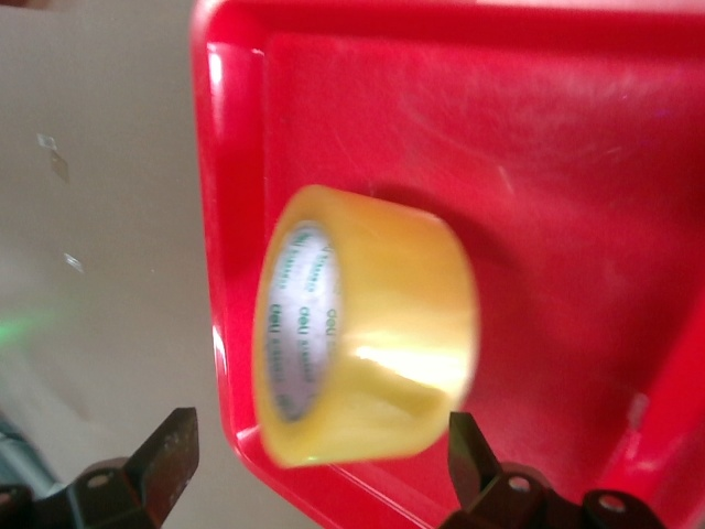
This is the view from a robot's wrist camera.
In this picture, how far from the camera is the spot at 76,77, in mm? Around 337 millimeters
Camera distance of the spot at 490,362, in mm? Around 213 millimeters
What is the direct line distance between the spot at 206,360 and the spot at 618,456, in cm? Around 31.0 centimeters
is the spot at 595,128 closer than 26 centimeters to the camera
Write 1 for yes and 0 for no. 1
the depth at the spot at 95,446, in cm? Around 66.2 centimeters
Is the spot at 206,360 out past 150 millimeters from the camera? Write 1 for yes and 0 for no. 1
